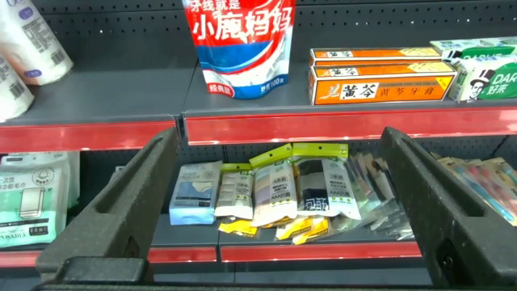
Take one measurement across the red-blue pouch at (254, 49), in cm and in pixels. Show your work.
True size ≈ 13.1 cm
Edge pixels: (196, 49), (290, 49)
Size in pixels = 290 - 196 = 94 px
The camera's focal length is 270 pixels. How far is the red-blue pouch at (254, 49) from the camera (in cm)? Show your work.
Distance from the camera = focal length * true size / size in pixels = 270 * 13.1 / 94 = 37.6 cm
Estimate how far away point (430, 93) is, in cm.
36.6
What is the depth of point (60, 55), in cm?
45.1
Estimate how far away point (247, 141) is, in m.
0.370
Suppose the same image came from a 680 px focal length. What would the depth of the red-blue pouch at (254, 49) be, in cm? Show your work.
Distance from the camera = focal length * true size / size in pixels = 680 * 13.1 / 94 = 94.8 cm
